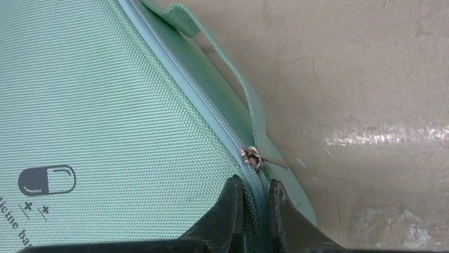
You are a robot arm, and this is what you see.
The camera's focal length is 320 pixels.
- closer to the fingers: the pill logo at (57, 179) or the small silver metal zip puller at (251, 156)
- The small silver metal zip puller
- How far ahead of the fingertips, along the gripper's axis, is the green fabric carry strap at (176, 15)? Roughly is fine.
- About 4 inches
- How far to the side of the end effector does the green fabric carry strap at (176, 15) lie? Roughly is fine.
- Left: 2 inches
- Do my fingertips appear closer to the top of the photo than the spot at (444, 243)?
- Yes
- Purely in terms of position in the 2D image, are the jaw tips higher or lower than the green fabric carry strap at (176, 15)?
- Lower
